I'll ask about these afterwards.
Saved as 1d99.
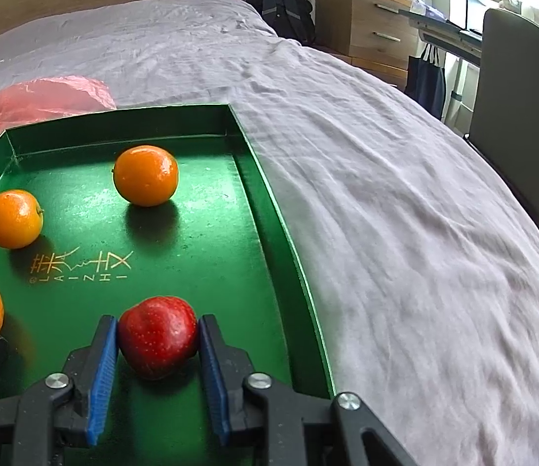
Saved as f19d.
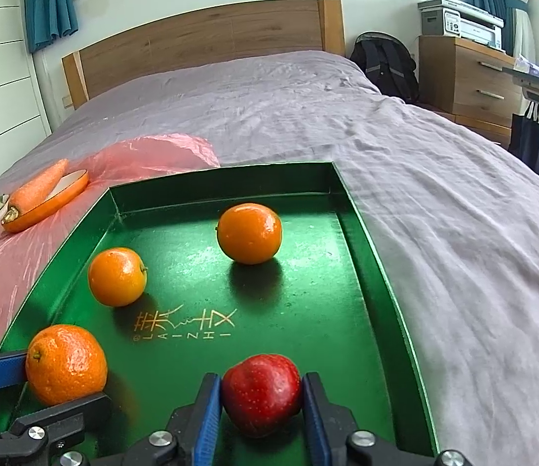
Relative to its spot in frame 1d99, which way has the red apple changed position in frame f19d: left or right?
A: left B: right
B
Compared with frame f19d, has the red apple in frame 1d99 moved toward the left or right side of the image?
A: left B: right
A
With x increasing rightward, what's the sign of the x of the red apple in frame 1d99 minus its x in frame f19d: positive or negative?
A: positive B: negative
B
